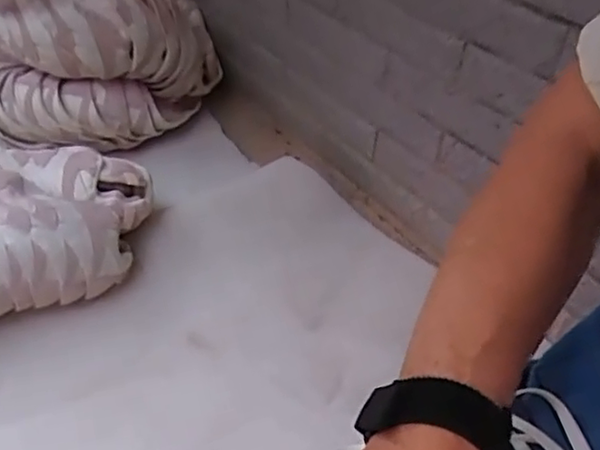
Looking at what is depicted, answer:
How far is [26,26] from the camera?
1030mm

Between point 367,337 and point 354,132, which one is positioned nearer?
point 367,337

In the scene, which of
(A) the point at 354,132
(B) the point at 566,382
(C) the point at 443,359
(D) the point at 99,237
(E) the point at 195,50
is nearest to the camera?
(C) the point at 443,359

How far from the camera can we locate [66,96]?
1.081 metres

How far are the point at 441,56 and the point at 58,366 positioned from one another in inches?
24.60

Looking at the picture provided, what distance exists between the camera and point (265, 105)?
1.279 m

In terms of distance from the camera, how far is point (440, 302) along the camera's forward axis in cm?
28.9

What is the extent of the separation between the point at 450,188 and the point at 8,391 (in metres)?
0.630

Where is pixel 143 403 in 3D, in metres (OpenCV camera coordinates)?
(-0.192, 0.219, 0.787)

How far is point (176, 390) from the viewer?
0.801m

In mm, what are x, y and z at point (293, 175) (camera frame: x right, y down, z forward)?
(-11, -85, 1082)

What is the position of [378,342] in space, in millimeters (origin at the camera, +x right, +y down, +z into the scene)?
(106, 159, 864)

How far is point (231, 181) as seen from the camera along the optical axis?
1.052 m

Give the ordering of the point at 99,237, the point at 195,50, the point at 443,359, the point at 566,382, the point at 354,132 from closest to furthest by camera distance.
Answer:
1. the point at 443,359
2. the point at 566,382
3. the point at 99,237
4. the point at 354,132
5. the point at 195,50

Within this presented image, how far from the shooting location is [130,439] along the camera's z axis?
0.748 metres

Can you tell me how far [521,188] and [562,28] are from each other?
1.430ft

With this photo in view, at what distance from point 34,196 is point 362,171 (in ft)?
1.691

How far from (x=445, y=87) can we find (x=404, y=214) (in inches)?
9.55

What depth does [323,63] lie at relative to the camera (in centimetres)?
107.1

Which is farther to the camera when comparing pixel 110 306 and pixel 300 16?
pixel 300 16

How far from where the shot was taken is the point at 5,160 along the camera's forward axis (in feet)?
3.054

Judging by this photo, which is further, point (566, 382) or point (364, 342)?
point (364, 342)

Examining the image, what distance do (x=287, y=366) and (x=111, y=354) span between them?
227mm
